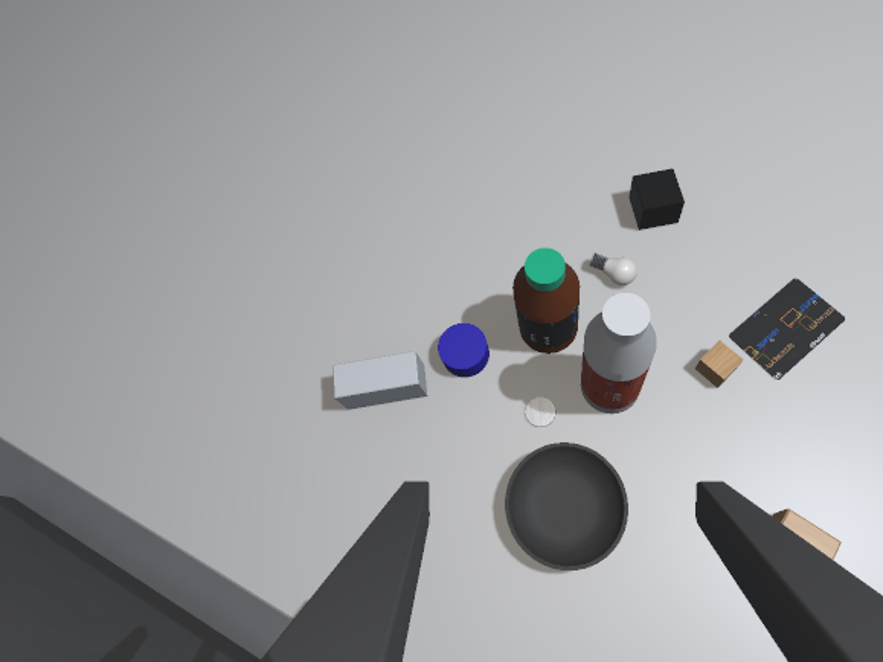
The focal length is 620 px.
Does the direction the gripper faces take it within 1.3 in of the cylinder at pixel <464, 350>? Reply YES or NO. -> NO
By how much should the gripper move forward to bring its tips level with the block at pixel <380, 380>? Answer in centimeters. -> 36.3 cm or so.
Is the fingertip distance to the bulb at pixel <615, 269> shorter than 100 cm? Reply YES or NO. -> YES
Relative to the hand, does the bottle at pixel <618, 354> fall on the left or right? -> The bottle at pixel <618, 354>? right.
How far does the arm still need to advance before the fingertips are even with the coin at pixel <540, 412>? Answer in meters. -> Approximately 0.370 m.
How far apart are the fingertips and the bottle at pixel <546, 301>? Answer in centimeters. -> 32.5 cm from the fingertips.
